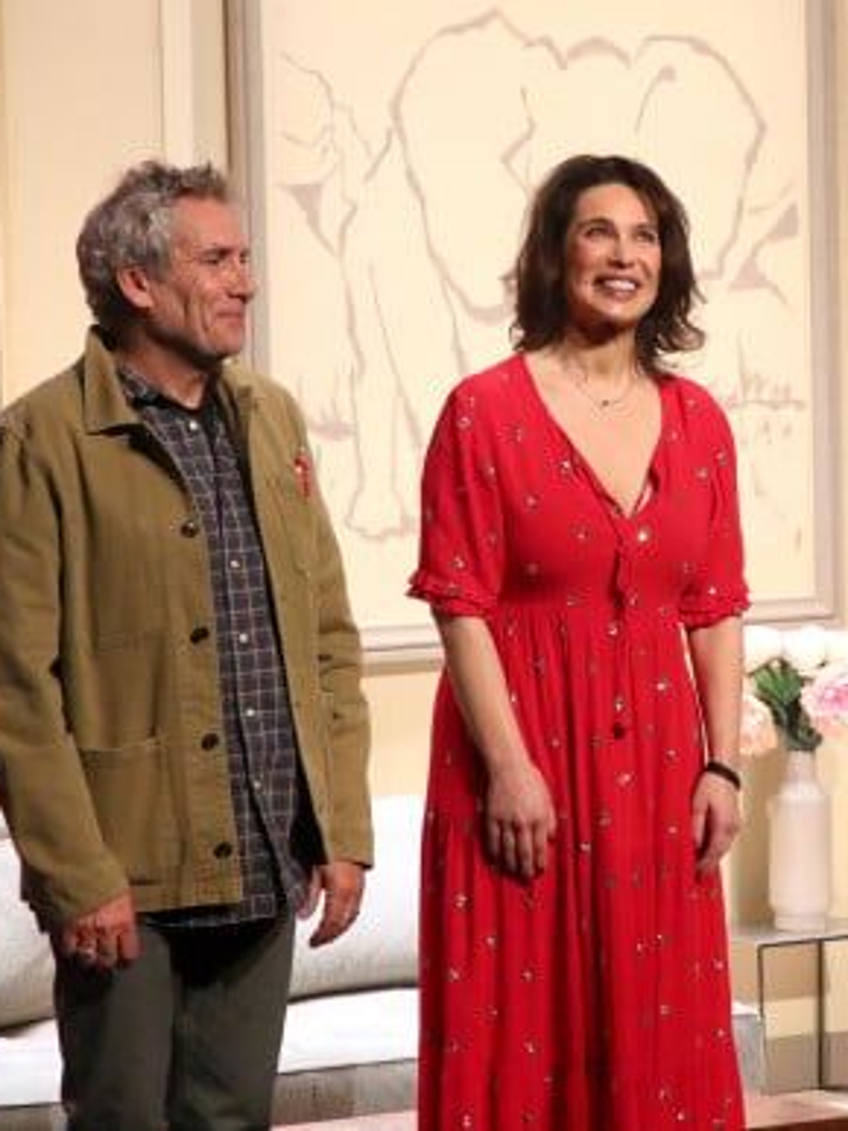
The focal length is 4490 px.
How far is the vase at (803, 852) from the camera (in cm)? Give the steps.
Endpoints: (800, 750), (800, 932)
True span ≈ 36.7 cm
Apparent span = 932 − 750 = 182 px
Distance = focal length × true span / apparent span = 4490 × 36.7 / 182 = 905.4 cm
